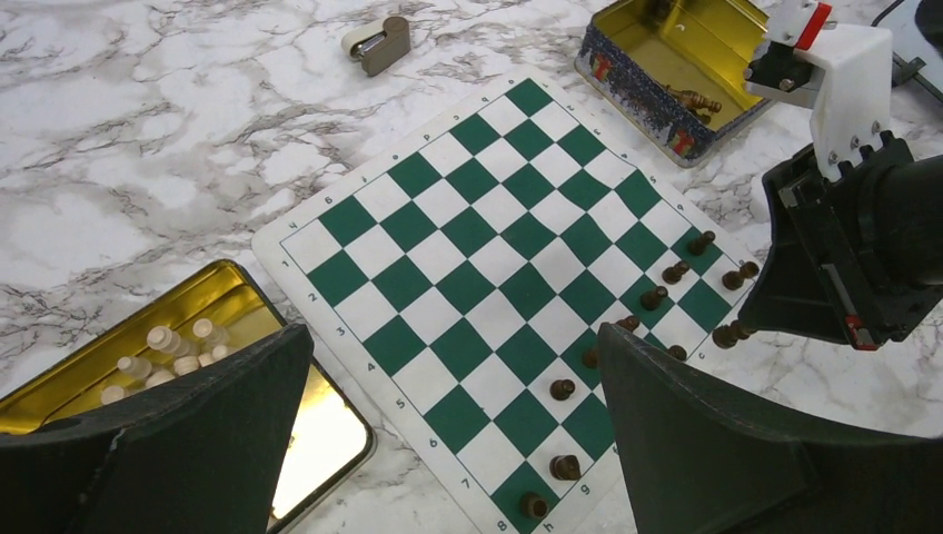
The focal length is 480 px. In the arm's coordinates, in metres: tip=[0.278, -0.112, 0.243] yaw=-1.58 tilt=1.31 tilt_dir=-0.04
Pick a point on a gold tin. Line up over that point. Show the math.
Gold tin: at (217, 295)
Where the gripper would land: (435, 430)
Offset right in the picture ≈ -0.165 m
Offset up in the picture ≈ 0.092 m
Picture right, in the arm's axes = (cos(yaw), sin(yaw)) = (cos(-1.58), sin(-1.58)) = (-0.009, -1.000)
Picture up, in the arm's axes = (-sin(yaw), cos(yaw)) = (1.000, -0.009)
Move = offset right * picture right + offset up * picture up = -0.165 * (-0.009, -1.000) + 0.092 * (1.000, -0.009) = (0.093, 0.164) m
Target = tip + move = (0.278, -0.112) + (0.093, 0.164) = (0.371, 0.052) m
Distance to move = sqrt(0.093^2 + 0.164^2) = 0.189 m
Lined up already (within 0.02 m)? 0.189 >= 0.02, so no
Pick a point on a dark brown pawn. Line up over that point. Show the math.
Dark brown pawn: at (564, 464)
Where the gripper would land: (435, 430)
Offset right in the picture ≈ 0.087 m
Offset up in the picture ≈ -0.025 m
Picture right, in the arm's axes = (cos(yaw), sin(yaw)) = (cos(-1.58), sin(-1.58)) = (-0.009, -1.000)
Picture up, in the arm's axes = (-sin(yaw), cos(yaw)) = (1.000, -0.009)
Move = offset right * picture right + offset up * picture up = 0.087 * (-0.009, -1.000) + (-0.025) * (1.000, -0.009) = (-0.026, -0.087) m
Target = tip + move = (0.278, -0.112) + (-0.026, -0.087) = (0.252, -0.199) m
Distance to move = sqrt((-0.026)^2 + (-0.087)^2) = 0.091 m
Lined up already (within 0.02 m)? 0.091 >= 0.02, so no
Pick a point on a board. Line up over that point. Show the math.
Board: at (456, 264)
Where the gripper would land: (435, 430)
Offset right in the picture ≈ 0.014 m
Offset up in the picture ≈ 0.134 m
Picture right, in the arm's axes = (cos(yaw), sin(yaw)) = (cos(-1.58), sin(-1.58)) = (-0.009, -1.000)
Picture up, in the arm's axes = (-sin(yaw), cos(yaw)) = (1.000, -0.009)
Move = offset right * picture right + offset up * picture up = 0.014 * (-0.009, -1.000) + 0.134 * (1.000, -0.009) = (0.134, -0.015) m
Target = tip + move = (0.278, -0.112) + (0.134, -0.015) = (0.412, -0.127) m
Distance to move = sqrt(0.134^2 + (-0.015)^2) = 0.135 m
Lined up already (within 0.02 m)? 0.135 >= 0.02, so no
